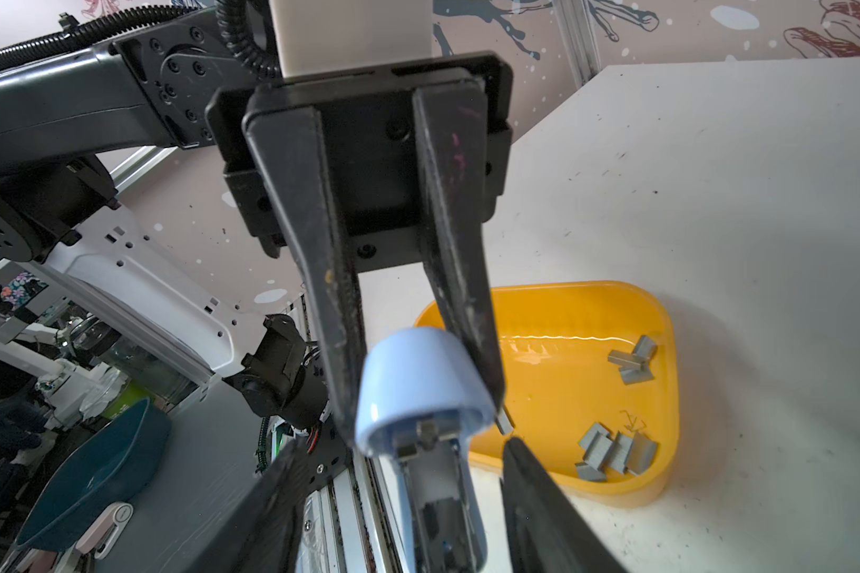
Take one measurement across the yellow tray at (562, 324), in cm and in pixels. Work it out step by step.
Physical span ≈ 16.4 cm
Edges: (580, 282), (598, 500)
Apparent span = √((598 - 580)² + (500 - 282)²) = 219 px
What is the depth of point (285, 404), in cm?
43.1
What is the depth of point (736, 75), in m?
0.497
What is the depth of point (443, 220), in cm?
8.5
